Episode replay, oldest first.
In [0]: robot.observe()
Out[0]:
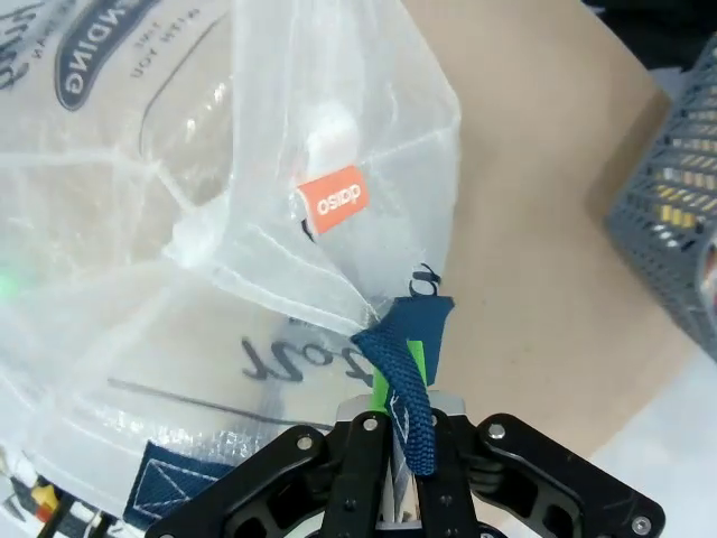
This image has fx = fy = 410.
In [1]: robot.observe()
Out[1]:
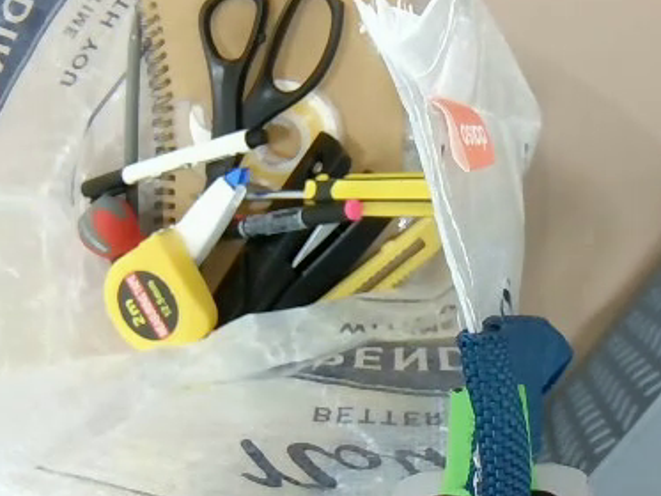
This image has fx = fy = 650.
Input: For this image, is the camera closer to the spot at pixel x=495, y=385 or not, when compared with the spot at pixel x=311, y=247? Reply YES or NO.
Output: YES
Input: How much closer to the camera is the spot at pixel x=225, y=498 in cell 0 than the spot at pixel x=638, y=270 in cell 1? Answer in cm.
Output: 26.8cm
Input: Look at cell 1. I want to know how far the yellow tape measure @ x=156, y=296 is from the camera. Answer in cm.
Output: ~25.8cm
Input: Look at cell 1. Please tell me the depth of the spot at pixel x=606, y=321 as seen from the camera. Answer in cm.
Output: ~34.9cm
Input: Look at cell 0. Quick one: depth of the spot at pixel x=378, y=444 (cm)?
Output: ~9.3cm
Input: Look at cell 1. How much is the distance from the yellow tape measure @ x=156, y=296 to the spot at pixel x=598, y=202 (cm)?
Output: ~24.8cm
